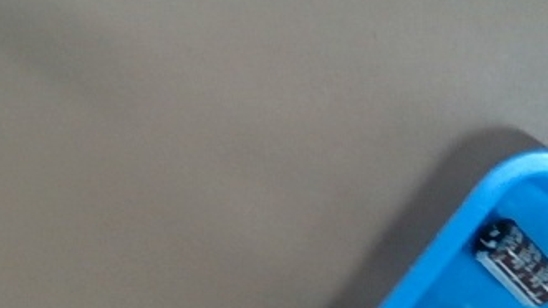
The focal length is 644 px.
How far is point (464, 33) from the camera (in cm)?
35.0
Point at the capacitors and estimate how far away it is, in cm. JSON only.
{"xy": [518, 260], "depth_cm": 35.3}
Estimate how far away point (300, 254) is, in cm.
39.1
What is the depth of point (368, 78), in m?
0.359
